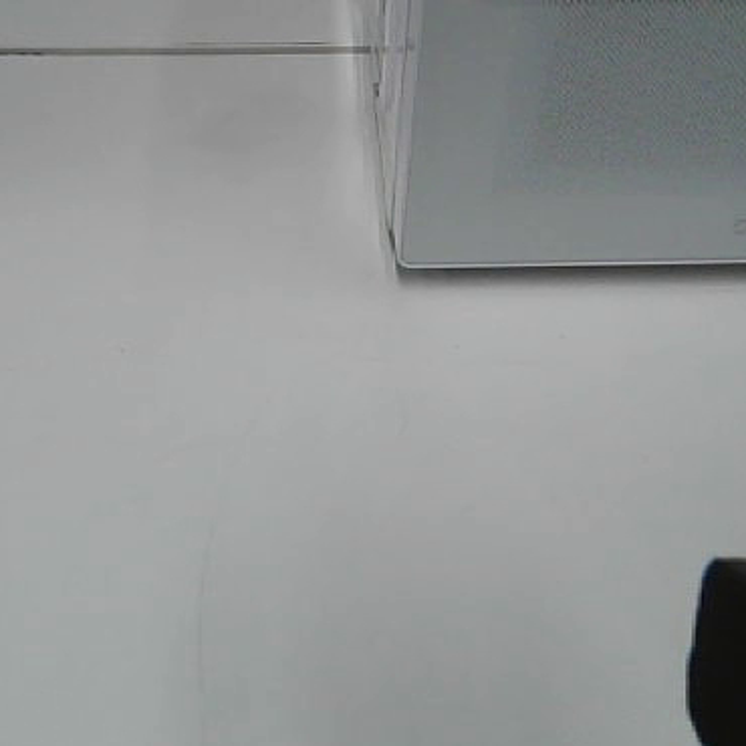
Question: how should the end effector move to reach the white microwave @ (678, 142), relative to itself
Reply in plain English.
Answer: Estimate: 18.0 centimeters to the right, 3.6 centimeters up and 39.0 centimeters forward.

